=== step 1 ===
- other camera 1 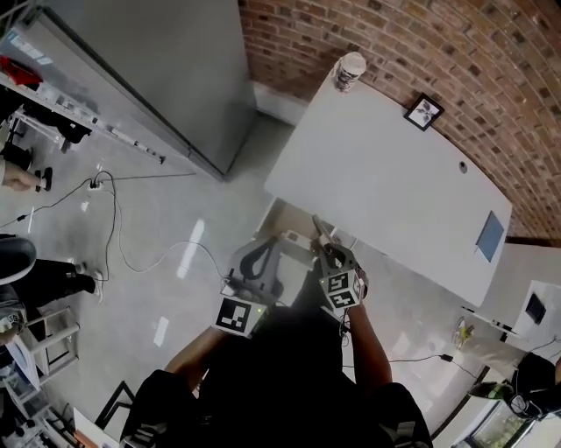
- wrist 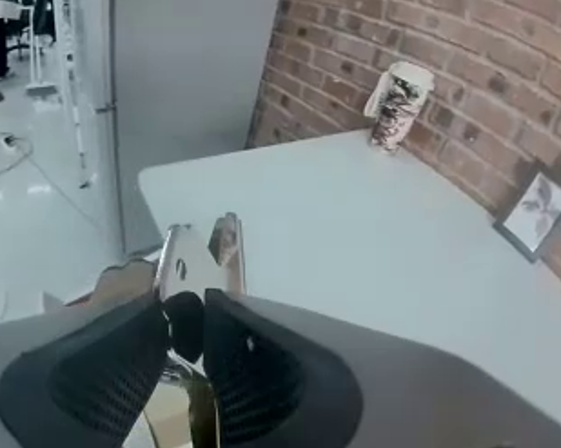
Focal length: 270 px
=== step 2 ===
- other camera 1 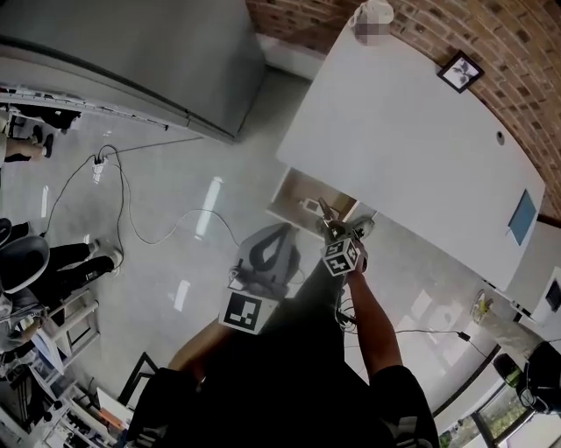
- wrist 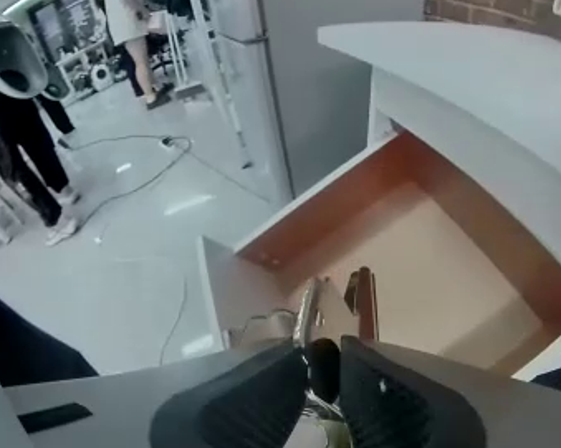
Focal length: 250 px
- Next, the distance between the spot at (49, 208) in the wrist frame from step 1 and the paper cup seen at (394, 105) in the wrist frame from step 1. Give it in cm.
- 136.8 cm.
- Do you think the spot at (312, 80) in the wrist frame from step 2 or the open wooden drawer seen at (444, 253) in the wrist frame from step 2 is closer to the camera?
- The open wooden drawer seen at (444, 253) in the wrist frame from step 2.
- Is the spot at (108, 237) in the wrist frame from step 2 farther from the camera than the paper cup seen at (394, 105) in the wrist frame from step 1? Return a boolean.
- True
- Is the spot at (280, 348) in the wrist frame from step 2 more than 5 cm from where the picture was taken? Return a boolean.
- True
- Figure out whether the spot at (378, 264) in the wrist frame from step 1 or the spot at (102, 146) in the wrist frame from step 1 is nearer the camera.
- The spot at (378, 264) in the wrist frame from step 1.
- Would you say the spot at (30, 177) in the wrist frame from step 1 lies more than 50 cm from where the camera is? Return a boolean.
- True
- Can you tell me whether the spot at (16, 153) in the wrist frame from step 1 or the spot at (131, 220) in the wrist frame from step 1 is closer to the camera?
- The spot at (131, 220) in the wrist frame from step 1.
